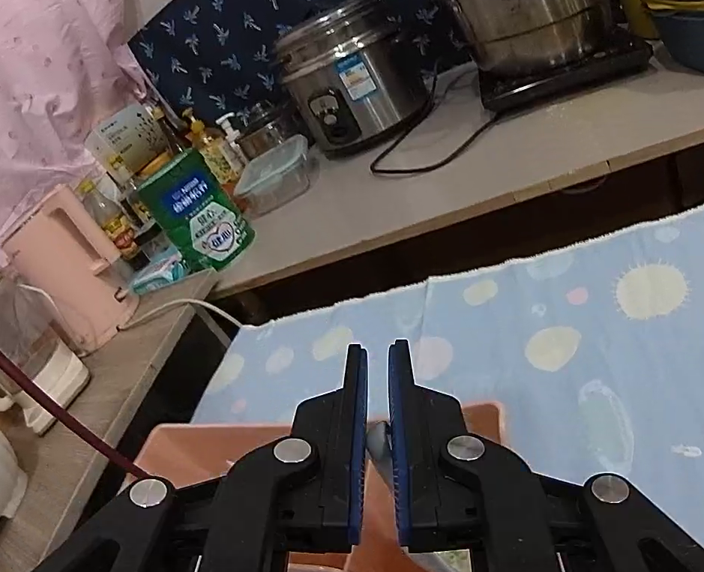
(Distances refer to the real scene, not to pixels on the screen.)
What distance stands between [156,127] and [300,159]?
1.995 ft

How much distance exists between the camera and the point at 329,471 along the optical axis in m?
0.077

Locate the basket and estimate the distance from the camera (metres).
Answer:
(181, 451), 0.233 metres

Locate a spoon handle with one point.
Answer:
[378,440]

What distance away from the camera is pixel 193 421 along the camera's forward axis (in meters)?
0.484

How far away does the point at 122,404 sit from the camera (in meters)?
0.501

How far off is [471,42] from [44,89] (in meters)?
0.943

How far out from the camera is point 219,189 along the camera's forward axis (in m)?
0.719

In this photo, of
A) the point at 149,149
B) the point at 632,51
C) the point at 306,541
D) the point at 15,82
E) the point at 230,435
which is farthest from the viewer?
the point at 149,149

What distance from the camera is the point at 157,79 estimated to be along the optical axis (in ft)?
3.719

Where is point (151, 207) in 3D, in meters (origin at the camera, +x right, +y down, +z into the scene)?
(-0.322, -0.119, 0.686)

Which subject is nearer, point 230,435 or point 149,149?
point 230,435

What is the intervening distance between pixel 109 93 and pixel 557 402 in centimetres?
122.4

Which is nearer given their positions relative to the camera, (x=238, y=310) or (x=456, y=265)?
(x=456, y=265)

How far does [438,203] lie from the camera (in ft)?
1.800

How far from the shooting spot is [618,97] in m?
0.525

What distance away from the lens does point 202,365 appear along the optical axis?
750 millimetres

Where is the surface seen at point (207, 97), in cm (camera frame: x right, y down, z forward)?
(-40.3, -50.5, 115.6)

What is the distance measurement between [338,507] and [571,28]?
2.287ft
